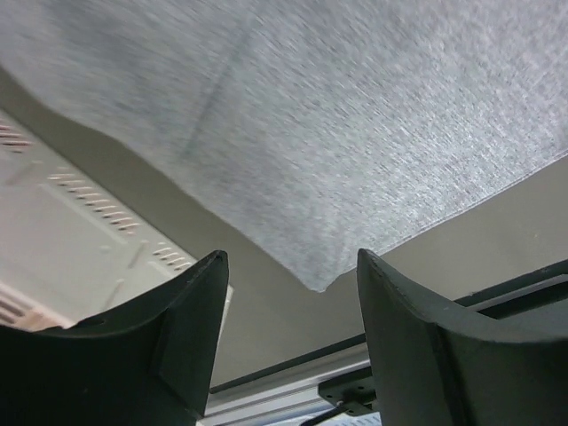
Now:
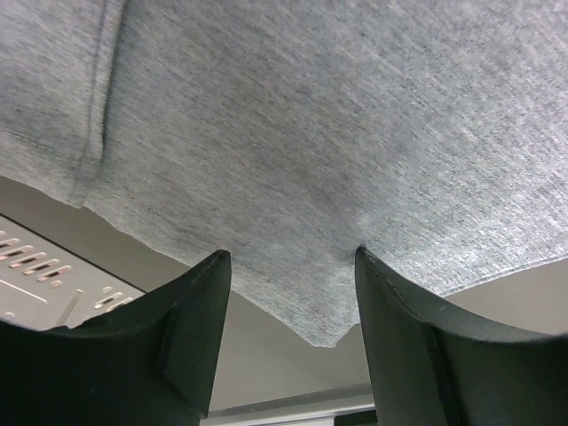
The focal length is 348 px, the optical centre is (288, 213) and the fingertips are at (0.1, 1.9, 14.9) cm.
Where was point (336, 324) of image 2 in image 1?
[327, 269]
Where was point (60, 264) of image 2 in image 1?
[133, 222]
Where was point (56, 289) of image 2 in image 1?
[131, 238]
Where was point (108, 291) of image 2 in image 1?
[162, 245]
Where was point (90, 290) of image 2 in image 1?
[152, 242]
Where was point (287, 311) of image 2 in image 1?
[292, 260]
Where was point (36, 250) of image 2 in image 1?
[119, 210]
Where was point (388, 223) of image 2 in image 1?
[362, 188]
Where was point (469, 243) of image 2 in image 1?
[411, 203]
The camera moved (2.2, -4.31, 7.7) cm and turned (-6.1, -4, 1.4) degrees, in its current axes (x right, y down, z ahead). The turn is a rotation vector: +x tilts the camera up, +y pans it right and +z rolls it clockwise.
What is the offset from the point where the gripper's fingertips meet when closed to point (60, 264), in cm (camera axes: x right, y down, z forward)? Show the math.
In image 1: (133, 222)
Lens distortion: small
Without the rotation = (133, 222) rotated by (6.1, 4, -1.4) degrees = (161, 189)
Parallax in x = 161 - 60 = 101 px
Pixels from centre = 161 - 288 = -127 px
Depth = (focal length * move right - pixels from centre * move ahead) / parallax = (348 * 2.2 - (-127) * 7.7) / 101 = (765.6 - (-977.9)) / 101 = 1743.5 / 101 = 17.3 cm
Right of the camera ~ -11.5 cm
Down from the camera ~ 2.6 cm
Offset = (right, down, depth) - fingertips = (-11.5, 2.6, 17.3) - (0.1, 1.9, 14.9) = (-11.6, 0.7, 2.4) cm
Between the fingers? no
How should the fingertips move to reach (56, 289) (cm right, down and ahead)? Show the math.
In image 1: (131, 238)
Lens distortion: small
Without the rotation = (131, 238) rotated by (6.1, 4, -1.4) degrees = (160, 204)
Parallax in x = 160 - 56 = 104 px
Pixels from centre = 160 - 288 = -128 px
Depth = (focal length * move right - pixels from centre * move ahead) / parallax = (348 * 2.2 - (-128) * 7.7) / 104 = (765.6 - (-985.6)) / 104 = 1751.2 / 104 = 16.8 cm
Right of the camera ~ -11.4 cm
Down from the camera ~ 3.7 cm
Offset = (right, down, depth) - fingertips = (-11.4, 3.7, 16.8) - (0.1, 1.9, 14.9) = (-11.5, 1.8, 1.9) cm
Between the fingers? no
